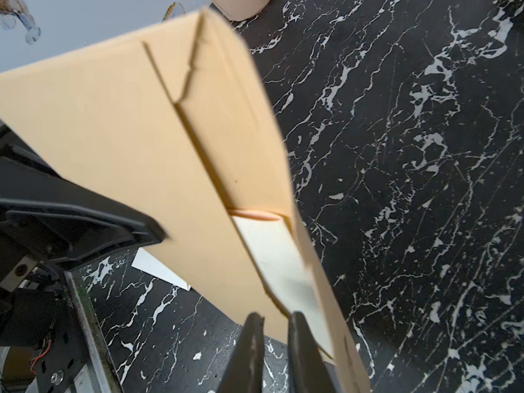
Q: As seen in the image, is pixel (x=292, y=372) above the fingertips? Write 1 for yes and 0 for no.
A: 0.
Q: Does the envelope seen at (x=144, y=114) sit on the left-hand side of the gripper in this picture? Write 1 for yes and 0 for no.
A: 1
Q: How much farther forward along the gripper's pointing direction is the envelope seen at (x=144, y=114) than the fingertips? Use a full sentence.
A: Looking down the gripper's axis, the fingertips are behind the envelope seen at (x=144, y=114) by 7 mm.
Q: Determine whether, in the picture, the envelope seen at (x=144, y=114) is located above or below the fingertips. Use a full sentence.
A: In the picture, the envelope seen at (x=144, y=114) is above the fingertips.
